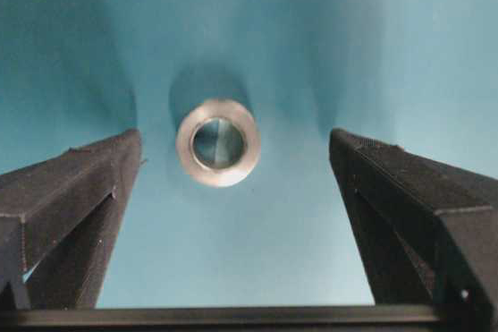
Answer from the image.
the small thick silvery metal washer at (228,110) how wide
Roughly is fine. About 2 centimetres.
Camera-to-small thick silvery metal washer at (228,110) range? Roughly is fine. About 15 centimetres.
